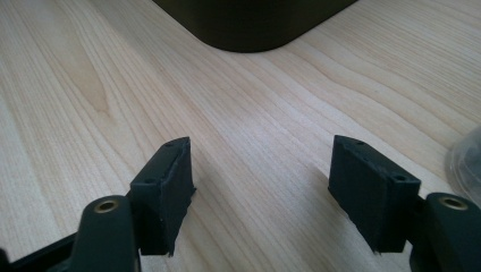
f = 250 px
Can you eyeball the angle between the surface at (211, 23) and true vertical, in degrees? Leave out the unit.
1

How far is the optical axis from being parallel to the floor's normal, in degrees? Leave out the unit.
31

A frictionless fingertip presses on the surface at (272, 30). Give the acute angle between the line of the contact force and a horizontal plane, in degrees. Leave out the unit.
0

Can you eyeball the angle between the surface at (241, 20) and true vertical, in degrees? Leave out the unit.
0

